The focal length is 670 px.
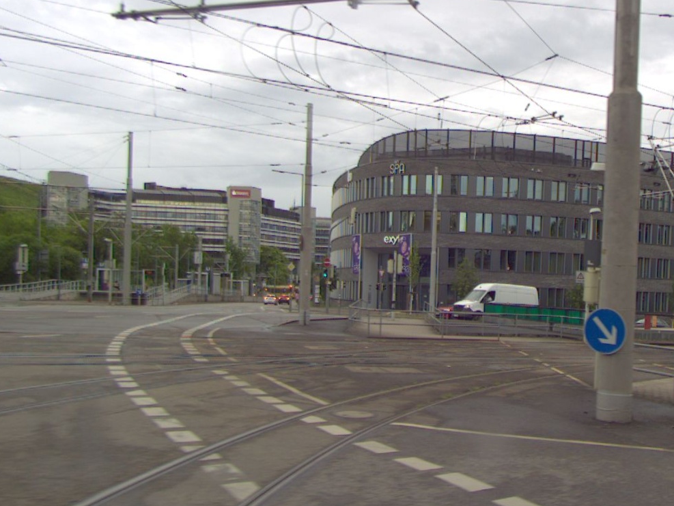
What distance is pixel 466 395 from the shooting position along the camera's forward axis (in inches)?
337

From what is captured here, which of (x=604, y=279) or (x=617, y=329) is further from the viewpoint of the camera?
(x=604, y=279)

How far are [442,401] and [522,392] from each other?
6.22ft

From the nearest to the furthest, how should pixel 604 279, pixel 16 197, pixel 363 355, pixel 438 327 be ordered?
pixel 604 279
pixel 363 355
pixel 438 327
pixel 16 197

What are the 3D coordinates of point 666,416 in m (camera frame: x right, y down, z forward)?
(4.12, 1.95, 7.86)

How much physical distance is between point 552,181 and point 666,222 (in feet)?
49.3

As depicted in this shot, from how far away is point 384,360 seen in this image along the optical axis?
1279 centimetres

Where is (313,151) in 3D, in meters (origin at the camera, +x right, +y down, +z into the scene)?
(-0.86, -3.83, 27.33)

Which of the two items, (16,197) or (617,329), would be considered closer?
(617,329)

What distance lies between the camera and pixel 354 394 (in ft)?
26.8

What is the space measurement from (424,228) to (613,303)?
61880mm

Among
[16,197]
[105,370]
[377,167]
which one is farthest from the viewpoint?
[377,167]

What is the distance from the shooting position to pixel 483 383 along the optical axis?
10068 millimetres

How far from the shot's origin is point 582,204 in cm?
6928

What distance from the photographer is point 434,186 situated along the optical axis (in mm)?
69827

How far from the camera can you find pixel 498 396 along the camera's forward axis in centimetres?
867

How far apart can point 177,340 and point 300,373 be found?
460cm

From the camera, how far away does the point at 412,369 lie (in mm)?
11455

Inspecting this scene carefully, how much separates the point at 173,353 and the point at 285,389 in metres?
3.45

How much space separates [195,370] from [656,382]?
342 inches

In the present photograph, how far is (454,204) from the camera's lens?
69.0 metres

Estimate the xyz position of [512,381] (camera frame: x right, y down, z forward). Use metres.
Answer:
(2.95, 2.07, 10.93)

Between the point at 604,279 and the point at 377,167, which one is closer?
the point at 604,279
